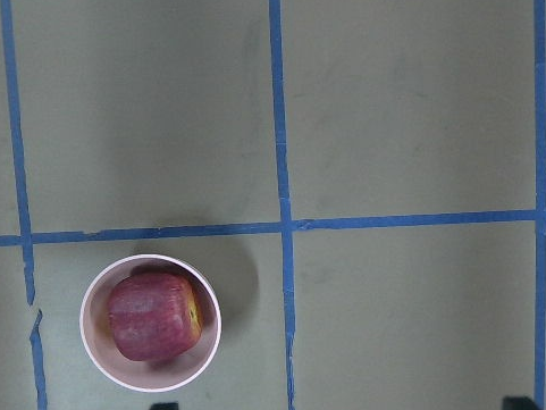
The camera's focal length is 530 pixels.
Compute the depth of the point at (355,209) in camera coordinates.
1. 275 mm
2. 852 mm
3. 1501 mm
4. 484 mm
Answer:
4
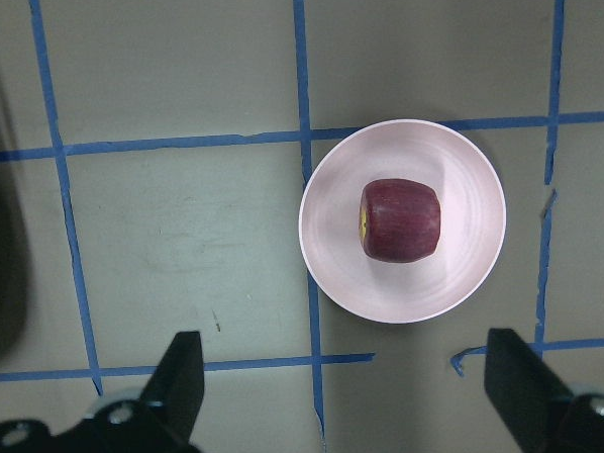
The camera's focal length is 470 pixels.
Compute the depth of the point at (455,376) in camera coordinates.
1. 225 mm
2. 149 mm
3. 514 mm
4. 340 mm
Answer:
3
